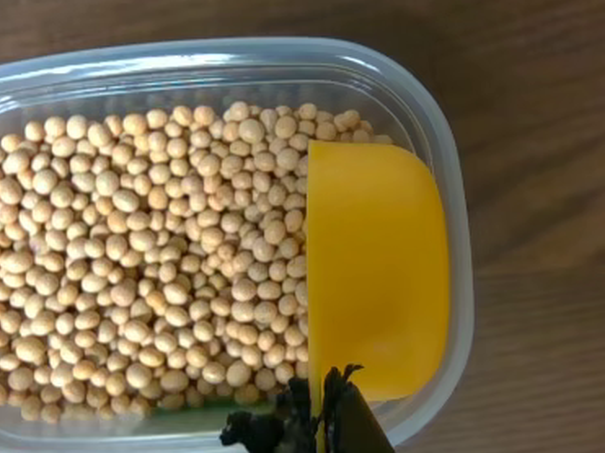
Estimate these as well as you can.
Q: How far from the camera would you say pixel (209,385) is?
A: 15.9 centimeters
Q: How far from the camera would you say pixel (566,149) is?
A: 21.8 centimeters
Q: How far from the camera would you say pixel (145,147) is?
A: 16.5 centimeters
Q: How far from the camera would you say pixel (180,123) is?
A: 16.5 centimeters
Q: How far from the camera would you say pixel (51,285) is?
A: 16.0 centimeters
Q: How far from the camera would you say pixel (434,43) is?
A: 22.2 centimeters
